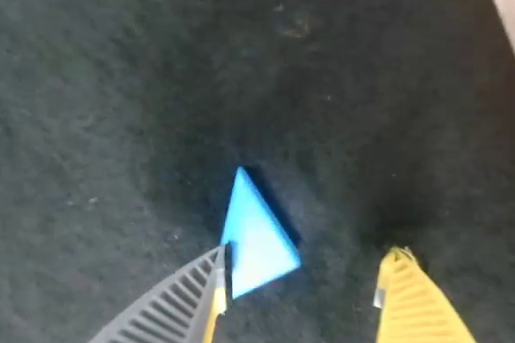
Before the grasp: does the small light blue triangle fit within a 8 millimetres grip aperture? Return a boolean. False
